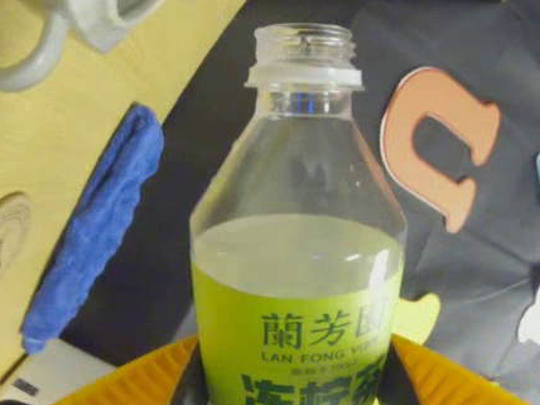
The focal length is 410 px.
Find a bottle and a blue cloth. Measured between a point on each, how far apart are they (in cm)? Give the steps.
Bottle: pixel (294, 218), depth ~ 9.1 cm
Blue cloth: pixel (99, 222), depth ~ 47.0 cm
Offset across the image ~ 26.9 cm
Depth offset = 47.0 - 9.1 = 37.9 cm
Total distance = sqrt(offset across the image**2 + depth offset**2) = sqrt(26.9**2 + 37.9**2) = 46.5 cm
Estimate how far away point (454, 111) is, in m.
0.840
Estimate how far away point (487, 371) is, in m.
0.781
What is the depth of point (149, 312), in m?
0.568
